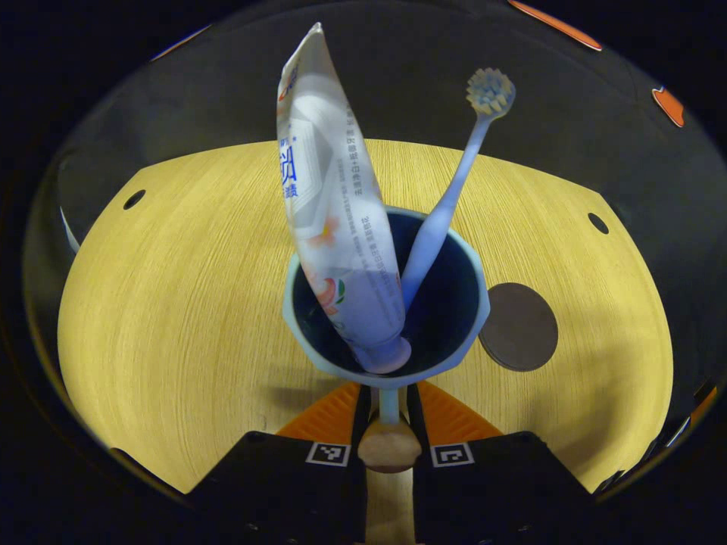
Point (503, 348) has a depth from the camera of 0.174 meters.
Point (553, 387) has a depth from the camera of 0.152 meters.
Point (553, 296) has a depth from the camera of 0.203 meters.
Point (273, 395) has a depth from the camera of 0.149 meters.
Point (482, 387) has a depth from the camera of 0.159 meters.
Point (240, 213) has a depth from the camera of 0.248 meters.
